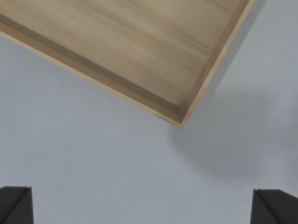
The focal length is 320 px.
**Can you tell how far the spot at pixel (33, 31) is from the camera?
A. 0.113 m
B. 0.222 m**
B

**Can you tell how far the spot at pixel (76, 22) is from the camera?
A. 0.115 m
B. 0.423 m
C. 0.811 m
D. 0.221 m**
D

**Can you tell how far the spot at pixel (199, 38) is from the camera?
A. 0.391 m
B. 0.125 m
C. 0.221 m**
C

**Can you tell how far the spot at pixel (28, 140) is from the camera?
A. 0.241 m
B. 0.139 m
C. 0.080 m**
A

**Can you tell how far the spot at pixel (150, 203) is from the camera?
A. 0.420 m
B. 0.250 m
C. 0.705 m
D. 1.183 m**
B

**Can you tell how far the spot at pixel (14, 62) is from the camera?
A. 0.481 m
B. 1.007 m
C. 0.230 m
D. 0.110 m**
C

